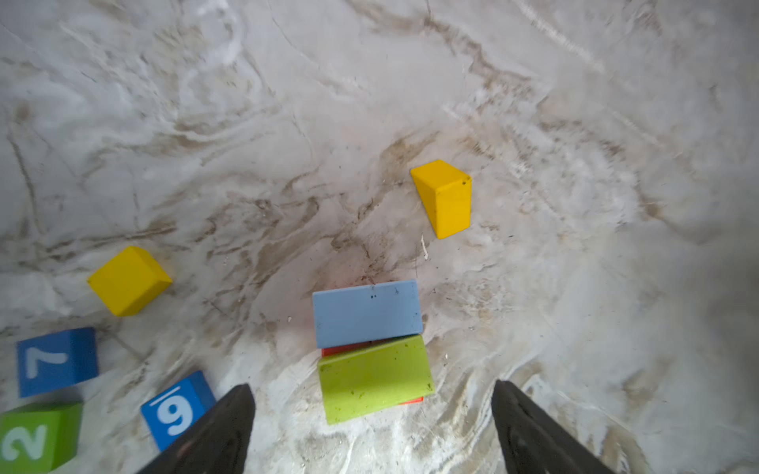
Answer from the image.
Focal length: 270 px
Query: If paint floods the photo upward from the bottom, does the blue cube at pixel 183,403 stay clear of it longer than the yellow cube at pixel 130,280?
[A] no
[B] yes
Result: A
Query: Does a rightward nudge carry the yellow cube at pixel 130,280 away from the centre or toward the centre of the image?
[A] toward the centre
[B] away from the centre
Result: A
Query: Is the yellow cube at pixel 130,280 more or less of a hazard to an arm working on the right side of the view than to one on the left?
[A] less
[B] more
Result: A
